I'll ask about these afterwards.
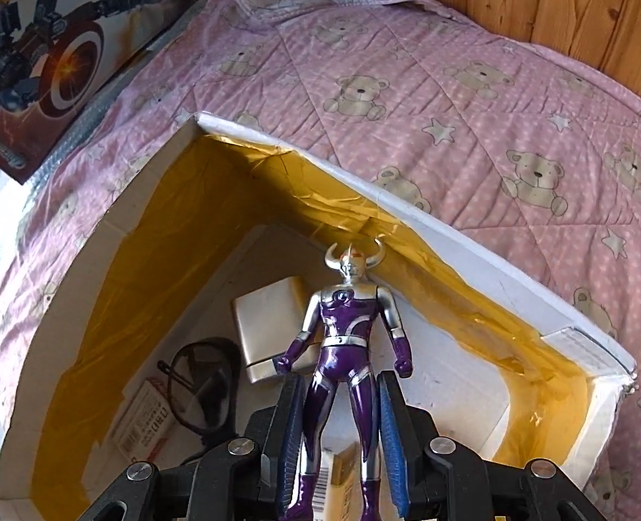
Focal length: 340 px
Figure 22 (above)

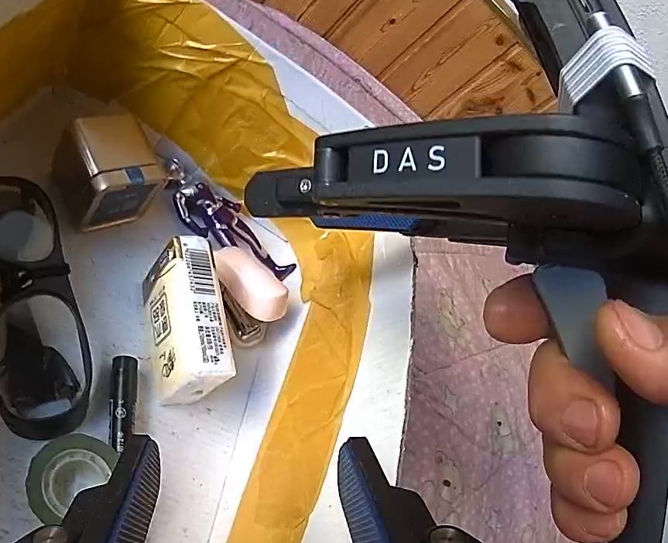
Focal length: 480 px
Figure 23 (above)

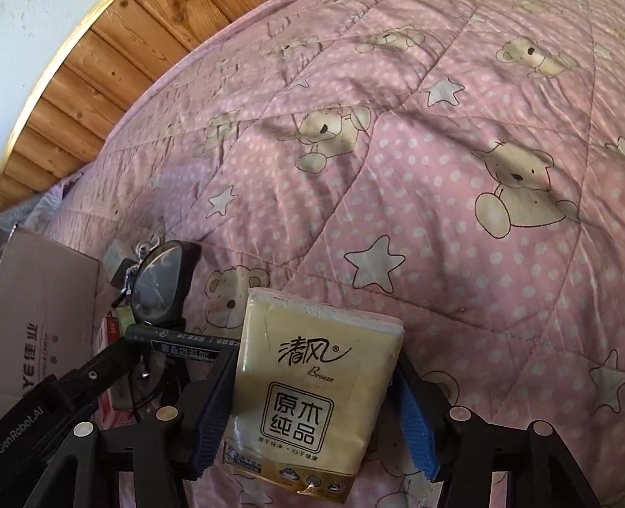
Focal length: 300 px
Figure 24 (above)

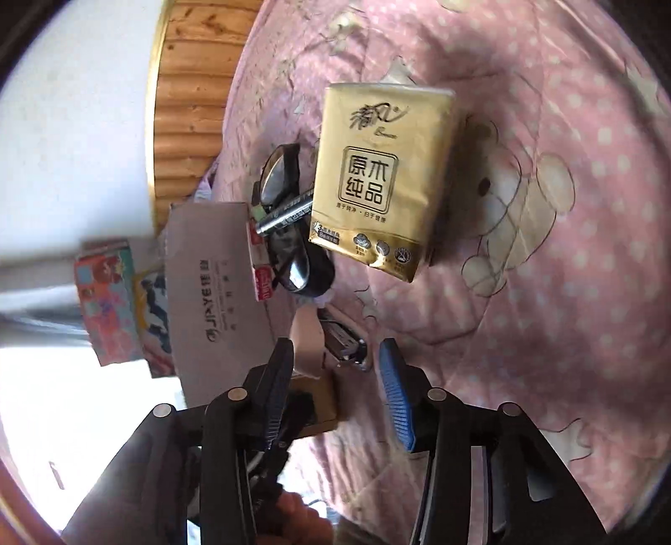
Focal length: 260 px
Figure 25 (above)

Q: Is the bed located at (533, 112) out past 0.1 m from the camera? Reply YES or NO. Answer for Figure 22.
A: YES
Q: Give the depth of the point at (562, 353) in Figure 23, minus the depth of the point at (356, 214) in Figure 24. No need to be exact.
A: -0.02 m
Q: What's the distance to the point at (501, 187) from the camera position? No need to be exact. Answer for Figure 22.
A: about 0.24 m
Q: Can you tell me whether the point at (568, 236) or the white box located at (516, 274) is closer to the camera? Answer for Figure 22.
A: the white box located at (516, 274)
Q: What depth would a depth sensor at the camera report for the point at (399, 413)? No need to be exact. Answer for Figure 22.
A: about 0.09 m
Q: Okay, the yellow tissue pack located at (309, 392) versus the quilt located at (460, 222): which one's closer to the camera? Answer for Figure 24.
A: the yellow tissue pack
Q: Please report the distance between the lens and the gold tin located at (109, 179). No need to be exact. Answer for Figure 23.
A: about 0.23 m
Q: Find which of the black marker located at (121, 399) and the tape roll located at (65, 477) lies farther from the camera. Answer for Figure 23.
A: the black marker
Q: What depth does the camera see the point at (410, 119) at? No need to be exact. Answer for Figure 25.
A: about 0.07 m
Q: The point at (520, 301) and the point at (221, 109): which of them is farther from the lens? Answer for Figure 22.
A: the point at (221, 109)
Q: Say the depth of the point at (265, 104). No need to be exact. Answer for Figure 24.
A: about 0.24 m
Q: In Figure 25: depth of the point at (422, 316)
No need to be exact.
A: about 0.11 m
